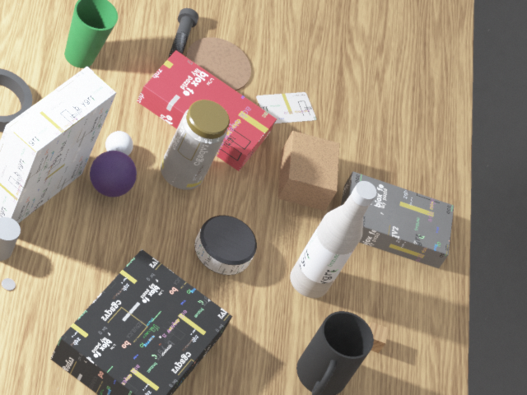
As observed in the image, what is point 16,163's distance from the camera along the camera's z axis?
2650mm

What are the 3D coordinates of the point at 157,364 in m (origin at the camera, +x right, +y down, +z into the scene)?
(-0.141, 0.222, 2.646)

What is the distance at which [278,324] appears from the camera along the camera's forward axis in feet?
9.24

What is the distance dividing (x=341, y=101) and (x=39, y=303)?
651 mm

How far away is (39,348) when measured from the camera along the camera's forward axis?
8.754ft

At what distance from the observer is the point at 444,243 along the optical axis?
2.95 m

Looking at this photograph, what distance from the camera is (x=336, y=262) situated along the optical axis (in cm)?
279.1

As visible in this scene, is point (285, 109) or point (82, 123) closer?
point (82, 123)

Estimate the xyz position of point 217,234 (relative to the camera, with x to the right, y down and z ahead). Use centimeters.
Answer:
(-6.5, 5.2, 283.1)

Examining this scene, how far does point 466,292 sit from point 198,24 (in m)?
0.59

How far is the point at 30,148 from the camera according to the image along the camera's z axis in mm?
2612

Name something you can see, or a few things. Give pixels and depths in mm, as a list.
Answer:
- bottle (332, 243): 2761 mm

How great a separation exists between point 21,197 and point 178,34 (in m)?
0.47

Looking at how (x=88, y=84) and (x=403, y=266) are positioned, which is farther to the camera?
(x=403, y=266)

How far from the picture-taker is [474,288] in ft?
13.00

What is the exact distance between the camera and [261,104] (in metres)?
3.04

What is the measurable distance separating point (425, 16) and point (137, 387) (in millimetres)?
960

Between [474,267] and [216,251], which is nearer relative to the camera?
[216,251]
